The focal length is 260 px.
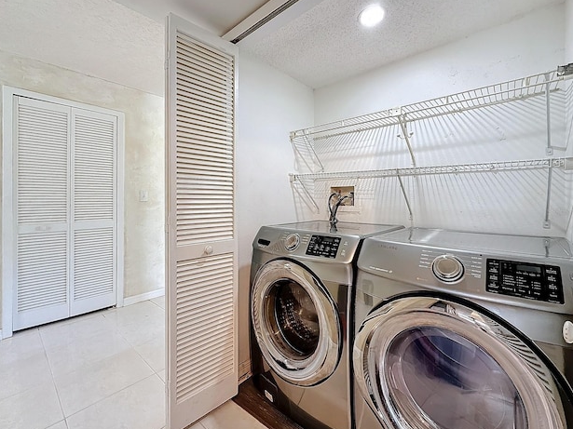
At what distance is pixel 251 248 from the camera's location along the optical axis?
1.89m

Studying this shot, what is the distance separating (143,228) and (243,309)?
2.04 metres

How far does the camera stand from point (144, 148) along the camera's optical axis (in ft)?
10.3

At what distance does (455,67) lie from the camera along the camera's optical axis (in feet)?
5.48

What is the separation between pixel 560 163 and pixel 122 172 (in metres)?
3.61

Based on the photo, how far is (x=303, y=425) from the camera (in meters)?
1.45

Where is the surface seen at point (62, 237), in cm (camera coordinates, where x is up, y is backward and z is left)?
(-23, -258, 227)

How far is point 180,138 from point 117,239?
2184 millimetres

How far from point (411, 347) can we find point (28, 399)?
2279 millimetres

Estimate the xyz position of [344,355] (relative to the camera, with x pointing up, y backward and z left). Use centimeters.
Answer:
(-68, -125, -28)

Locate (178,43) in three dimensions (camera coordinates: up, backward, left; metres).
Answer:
(0.92, -1.36, 0.58)

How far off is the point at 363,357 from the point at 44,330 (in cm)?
297

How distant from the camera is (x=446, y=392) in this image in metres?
1.09

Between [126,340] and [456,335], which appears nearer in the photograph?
[456,335]

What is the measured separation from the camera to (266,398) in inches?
64.7

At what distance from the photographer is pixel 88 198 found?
8.94 feet

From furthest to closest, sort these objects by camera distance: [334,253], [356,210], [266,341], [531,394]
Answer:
[356,210] > [266,341] > [334,253] > [531,394]

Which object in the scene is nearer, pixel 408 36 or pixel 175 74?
pixel 175 74

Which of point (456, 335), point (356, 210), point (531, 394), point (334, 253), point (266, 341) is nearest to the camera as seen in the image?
point (531, 394)

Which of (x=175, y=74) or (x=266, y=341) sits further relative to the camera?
(x=266, y=341)

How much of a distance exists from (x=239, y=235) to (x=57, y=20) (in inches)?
78.0

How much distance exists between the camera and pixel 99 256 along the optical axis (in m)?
2.82

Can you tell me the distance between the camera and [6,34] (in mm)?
1963
